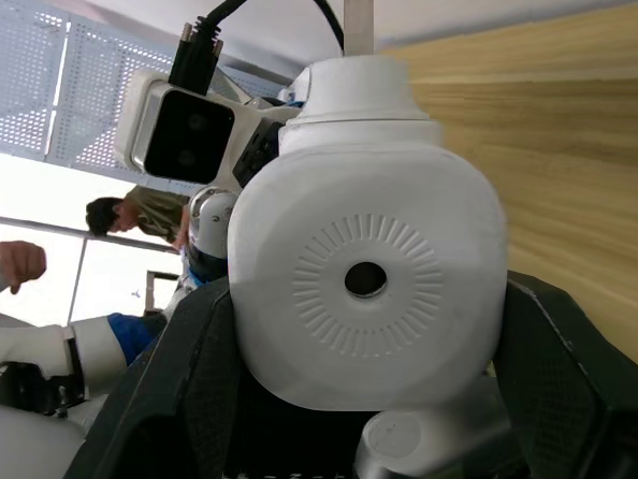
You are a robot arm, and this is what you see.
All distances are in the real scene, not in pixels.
direct distance pixel (564,266)–pixel (316,207) ... 299mm.
direct distance pixel (274,327)–pixel (565,241) ... 303mm.
direct distance pixel (375,139)–pixel (346,357) ... 44mm.
